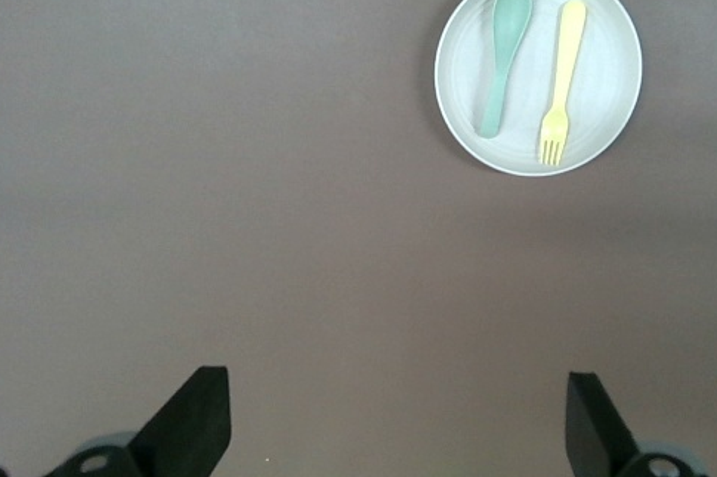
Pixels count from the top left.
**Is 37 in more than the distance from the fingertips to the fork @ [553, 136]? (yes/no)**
Yes

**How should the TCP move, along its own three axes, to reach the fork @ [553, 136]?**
Right: 5.1 in / up: 3.0 in / forward: 16.5 in

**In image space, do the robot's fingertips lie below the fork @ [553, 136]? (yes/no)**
Yes

